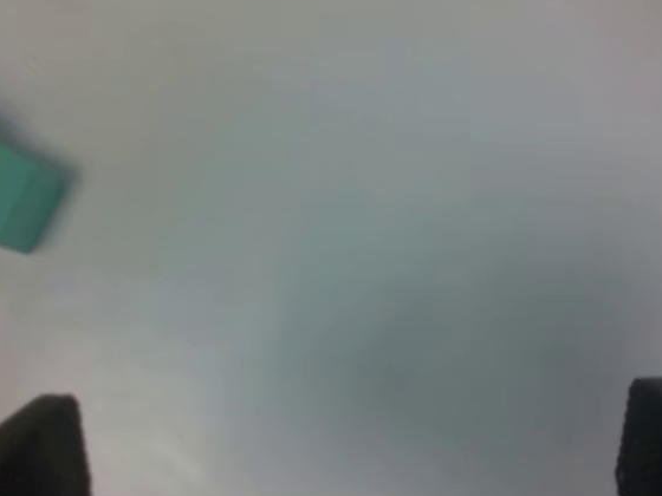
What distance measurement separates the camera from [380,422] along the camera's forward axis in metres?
0.324

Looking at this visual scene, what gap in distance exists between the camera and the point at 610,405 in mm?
329

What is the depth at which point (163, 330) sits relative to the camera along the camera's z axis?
0.327m

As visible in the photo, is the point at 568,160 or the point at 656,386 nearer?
the point at 656,386

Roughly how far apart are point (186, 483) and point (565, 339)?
0.604ft

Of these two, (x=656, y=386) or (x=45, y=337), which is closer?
(x=656, y=386)

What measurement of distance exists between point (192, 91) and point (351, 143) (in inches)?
3.21

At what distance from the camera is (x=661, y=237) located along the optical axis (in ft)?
1.123

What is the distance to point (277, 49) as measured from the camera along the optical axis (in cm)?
35.0

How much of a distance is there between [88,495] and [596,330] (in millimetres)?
268

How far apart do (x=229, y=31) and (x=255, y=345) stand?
0.154m

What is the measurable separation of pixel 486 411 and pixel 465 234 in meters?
0.082

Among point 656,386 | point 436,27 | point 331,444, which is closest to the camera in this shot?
point 656,386

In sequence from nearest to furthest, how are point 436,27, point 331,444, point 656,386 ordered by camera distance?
point 656,386 < point 331,444 < point 436,27

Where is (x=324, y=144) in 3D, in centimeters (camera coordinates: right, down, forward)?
(-0.3, -5.0, 34.4)

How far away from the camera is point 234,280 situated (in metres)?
0.332

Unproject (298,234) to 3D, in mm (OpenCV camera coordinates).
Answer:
(-15, -6, 336)

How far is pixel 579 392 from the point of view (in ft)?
1.081

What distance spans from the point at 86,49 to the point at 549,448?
28.7 centimetres

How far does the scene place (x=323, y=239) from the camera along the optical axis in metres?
0.337

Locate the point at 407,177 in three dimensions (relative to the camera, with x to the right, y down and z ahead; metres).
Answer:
(0.037, -0.034, 0.343)

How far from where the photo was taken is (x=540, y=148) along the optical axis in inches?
13.66

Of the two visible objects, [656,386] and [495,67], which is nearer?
[656,386]
